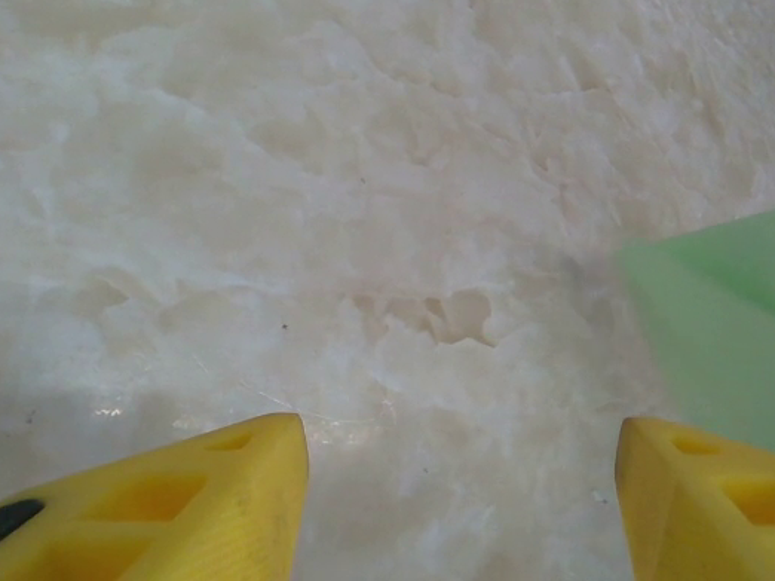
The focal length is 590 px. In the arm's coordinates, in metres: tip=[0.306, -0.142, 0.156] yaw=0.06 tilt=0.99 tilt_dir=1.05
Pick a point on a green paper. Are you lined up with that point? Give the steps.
Green paper: pixel (737, 330)
Going straight down, the gripper lands at: (194, 429)
Offset right in the image ≈ 0.207 m
Offset up in the image ≈ 0.045 m
Image right, in the arm's axes = (cos(yaw), sin(yaw)) = (cos(0.06), sin(0.06)) = (0.998, 0.060)
Image up, in the arm's axes = (-sin(yaw), cos(yaw)) = (-0.060, 0.998)
Move = offset right × image right + offset up × image up = 0.207 × (0.998, 0.060) + 0.045 × (-0.060, 0.998) = (0.204, 0.057) m
Target = tip + move = (0.306, -0.142) + (0.204, 0.057) = (0.510, -0.085) m
Length of the move = √(0.204² + 0.057²) = 0.212 m
Lined up (within 0.02 m)? 0.212 ≥ 0.02, so no
